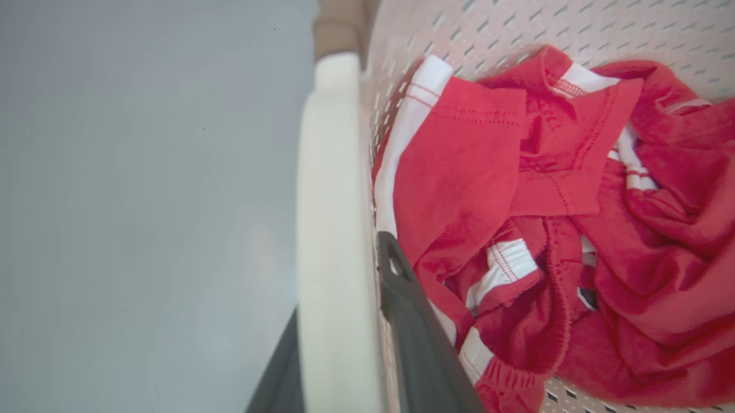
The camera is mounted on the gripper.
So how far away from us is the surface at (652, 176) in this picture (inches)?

Approx. 5.9in

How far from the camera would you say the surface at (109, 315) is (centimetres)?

Approx. 15.9cm

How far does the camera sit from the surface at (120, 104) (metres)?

Approx. 0.152m

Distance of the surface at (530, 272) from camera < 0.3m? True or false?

True

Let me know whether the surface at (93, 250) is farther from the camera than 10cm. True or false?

True

